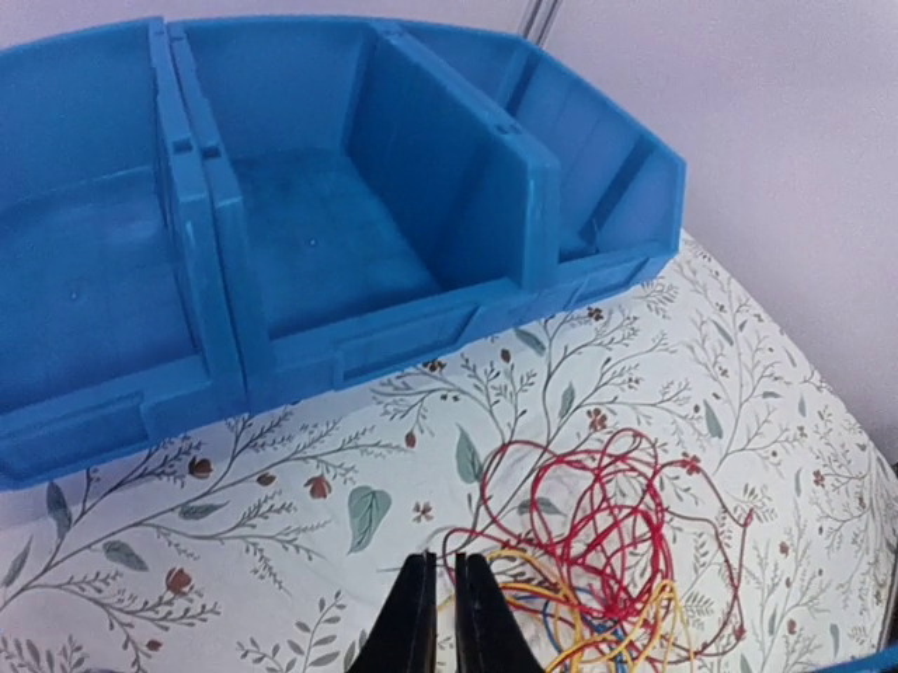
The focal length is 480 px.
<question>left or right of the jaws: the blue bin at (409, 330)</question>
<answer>left</answer>
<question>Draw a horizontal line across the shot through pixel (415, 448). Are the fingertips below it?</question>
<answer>yes</answer>
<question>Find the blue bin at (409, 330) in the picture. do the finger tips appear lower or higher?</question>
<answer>lower</answer>
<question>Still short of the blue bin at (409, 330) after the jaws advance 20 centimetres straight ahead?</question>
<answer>no</answer>
